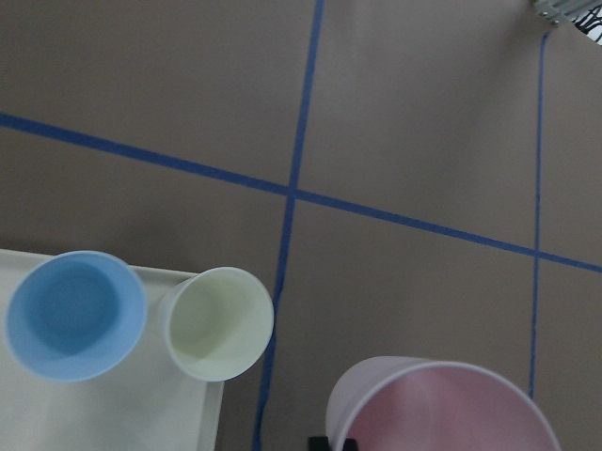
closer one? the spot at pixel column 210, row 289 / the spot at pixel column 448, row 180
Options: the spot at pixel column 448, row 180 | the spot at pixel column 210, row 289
the spot at pixel column 210, row 289
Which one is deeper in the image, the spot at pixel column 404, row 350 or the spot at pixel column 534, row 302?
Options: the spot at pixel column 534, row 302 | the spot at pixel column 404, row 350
the spot at pixel column 534, row 302
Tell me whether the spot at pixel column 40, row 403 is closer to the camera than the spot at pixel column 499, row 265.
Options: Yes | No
Yes
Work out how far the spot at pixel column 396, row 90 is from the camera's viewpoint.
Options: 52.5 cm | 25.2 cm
52.5 cm
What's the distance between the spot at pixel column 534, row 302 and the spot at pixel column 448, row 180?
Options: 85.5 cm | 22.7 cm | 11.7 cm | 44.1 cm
22.7 cm
